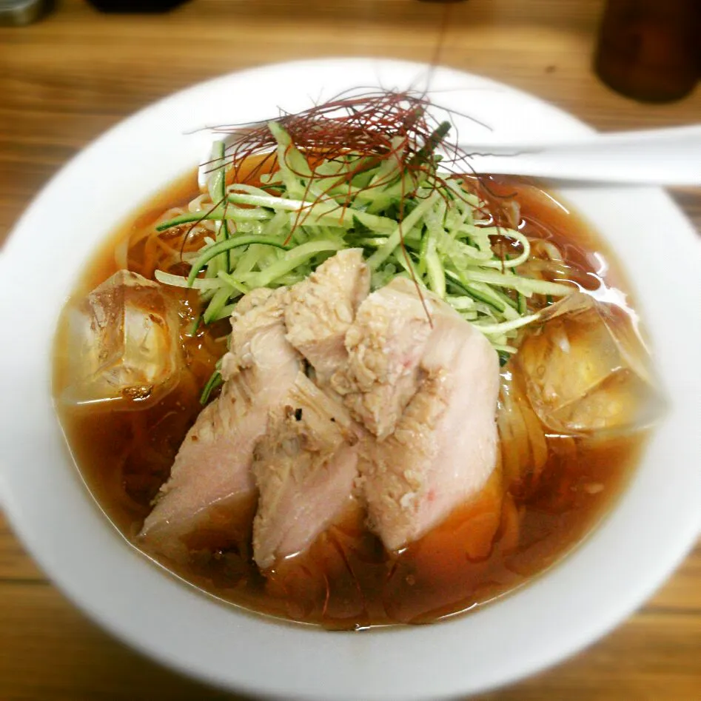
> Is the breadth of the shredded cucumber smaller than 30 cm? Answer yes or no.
Yes.
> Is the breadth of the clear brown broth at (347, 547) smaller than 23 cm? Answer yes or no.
Yes.
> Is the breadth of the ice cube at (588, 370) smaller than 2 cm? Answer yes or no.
No.
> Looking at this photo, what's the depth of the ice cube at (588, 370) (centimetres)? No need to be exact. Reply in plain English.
The distance from the camera to the ice cube at (588, 370) is 23 cm.
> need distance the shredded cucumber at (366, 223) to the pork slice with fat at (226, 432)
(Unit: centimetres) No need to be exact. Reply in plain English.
The segment joining the shredded cucumber at (366, 223) and the pork slice with fat at (226, 432) has a length of 7 cm.
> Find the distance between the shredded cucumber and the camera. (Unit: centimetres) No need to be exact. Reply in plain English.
The camera is separated from the shredded cucumber by 24 cm.
